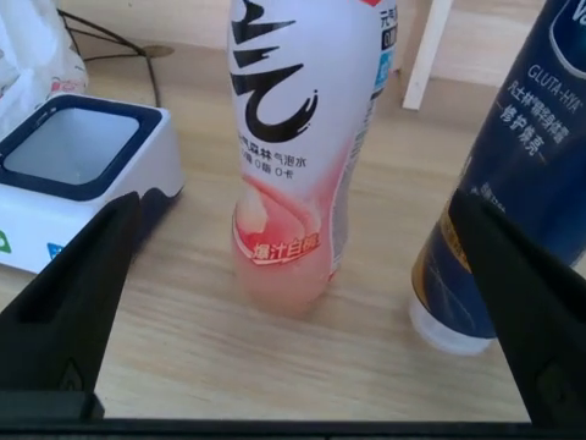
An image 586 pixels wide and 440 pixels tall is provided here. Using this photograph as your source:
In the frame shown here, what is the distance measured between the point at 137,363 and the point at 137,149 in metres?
0.131

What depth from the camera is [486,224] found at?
108 millimetres

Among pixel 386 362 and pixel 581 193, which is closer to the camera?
pixel 581 193

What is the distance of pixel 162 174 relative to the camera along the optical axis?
0.939 feet

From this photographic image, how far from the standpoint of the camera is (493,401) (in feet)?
0.730

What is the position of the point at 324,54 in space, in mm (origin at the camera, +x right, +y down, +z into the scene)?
(11, -58, 141)

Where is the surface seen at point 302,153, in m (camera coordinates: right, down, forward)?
(0.003, -0.028, 0.169)

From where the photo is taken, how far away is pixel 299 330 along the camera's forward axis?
24.4cm

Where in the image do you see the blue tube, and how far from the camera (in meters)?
[541, 183], 0.160 meters

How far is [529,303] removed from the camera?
89 mm

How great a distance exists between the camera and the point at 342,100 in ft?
0.505

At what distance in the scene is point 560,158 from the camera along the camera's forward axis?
15.3cm

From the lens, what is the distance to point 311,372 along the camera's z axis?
8.85 inches

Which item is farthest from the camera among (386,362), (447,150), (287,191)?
(447,150)

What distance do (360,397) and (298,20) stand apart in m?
0.184

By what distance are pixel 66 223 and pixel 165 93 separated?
0.965 ft

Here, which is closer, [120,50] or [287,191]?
[287,191]

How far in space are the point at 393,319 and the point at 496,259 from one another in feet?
0.530
